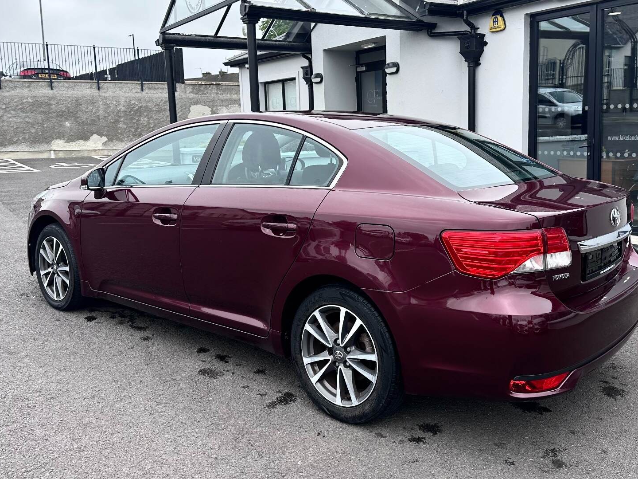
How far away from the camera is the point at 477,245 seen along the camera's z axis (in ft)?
8.81

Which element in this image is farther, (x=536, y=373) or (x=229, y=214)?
(x=229, y=214)

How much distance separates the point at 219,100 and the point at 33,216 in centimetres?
2438

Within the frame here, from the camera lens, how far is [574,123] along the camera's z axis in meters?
8.33

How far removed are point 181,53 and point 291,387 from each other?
2365cm

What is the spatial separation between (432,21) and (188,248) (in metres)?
7.08

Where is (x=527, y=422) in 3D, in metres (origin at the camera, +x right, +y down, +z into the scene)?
(1.03, 0.90, 3.20)

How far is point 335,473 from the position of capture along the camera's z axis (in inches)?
109

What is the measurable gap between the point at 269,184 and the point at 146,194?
1.05 metres

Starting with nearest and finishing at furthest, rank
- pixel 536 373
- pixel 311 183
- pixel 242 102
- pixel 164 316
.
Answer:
pixel 536 373 < pixel 311 183 < pixel 164 316 < pixel 242 102

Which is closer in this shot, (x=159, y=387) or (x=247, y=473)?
(x=247, y=473)

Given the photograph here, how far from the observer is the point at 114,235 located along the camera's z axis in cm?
444

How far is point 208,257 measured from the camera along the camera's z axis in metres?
3.75

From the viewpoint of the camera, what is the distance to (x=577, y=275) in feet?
9.23

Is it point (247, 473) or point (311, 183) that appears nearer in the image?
point (247, 473)

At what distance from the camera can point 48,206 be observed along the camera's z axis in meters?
5.11

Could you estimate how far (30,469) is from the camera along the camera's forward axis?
2.84m

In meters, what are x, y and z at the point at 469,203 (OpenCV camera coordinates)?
(0.65, -0.15, 2.82)

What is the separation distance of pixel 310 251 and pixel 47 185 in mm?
12540

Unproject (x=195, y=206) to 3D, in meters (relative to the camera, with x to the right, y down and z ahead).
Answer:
(-0.71, -0.19, 3.83)

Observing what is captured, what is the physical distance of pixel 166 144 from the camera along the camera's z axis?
4.41 m

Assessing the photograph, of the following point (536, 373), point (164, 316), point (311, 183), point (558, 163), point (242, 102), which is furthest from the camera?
point (242, 102)

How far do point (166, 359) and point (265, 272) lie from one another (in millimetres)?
1119
